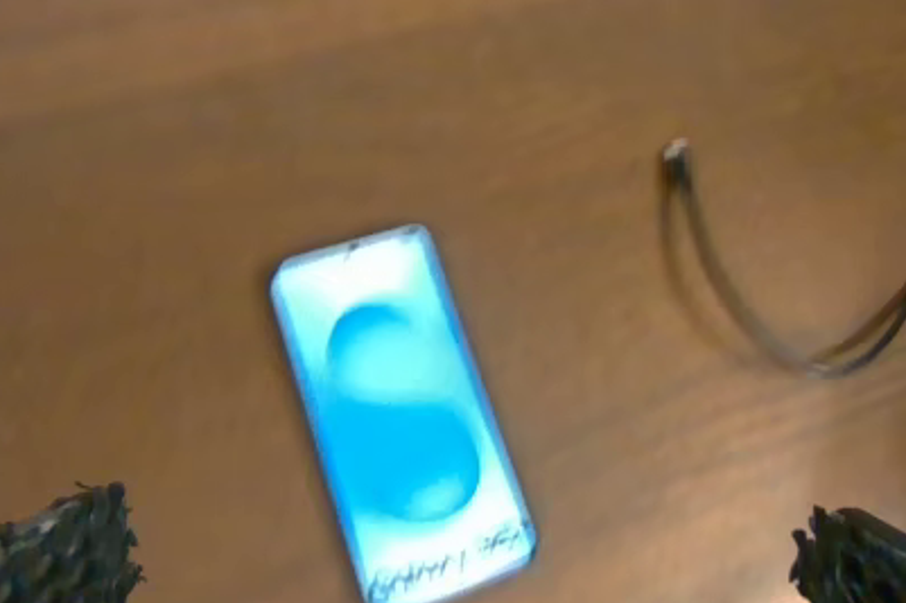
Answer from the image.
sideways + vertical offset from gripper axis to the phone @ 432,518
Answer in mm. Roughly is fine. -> left by 22 / down by 155
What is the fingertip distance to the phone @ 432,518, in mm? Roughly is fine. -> 227
